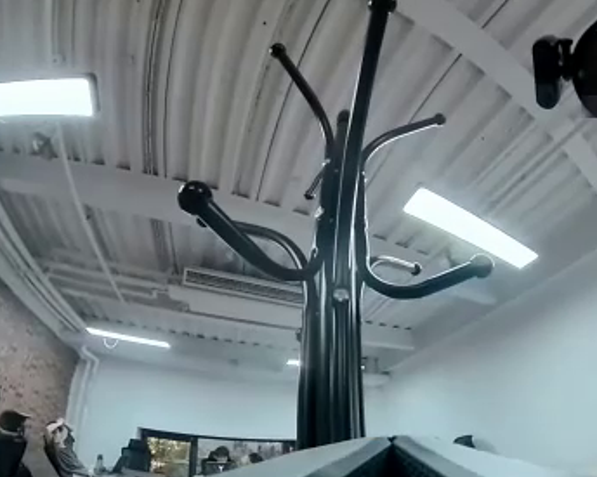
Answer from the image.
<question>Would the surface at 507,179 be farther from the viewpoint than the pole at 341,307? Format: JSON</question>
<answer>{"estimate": true}</answer>
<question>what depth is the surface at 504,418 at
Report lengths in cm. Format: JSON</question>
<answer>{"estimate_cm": 182.7}</answer>
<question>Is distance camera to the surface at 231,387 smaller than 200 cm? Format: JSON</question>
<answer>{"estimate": false}</answer>
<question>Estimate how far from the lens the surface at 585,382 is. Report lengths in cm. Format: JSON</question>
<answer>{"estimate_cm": 114.7}</answer>
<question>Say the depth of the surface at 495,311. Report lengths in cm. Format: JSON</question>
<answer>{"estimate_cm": 248.8}</answer>
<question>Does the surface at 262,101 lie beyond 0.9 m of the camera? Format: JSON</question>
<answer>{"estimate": true}</answer>
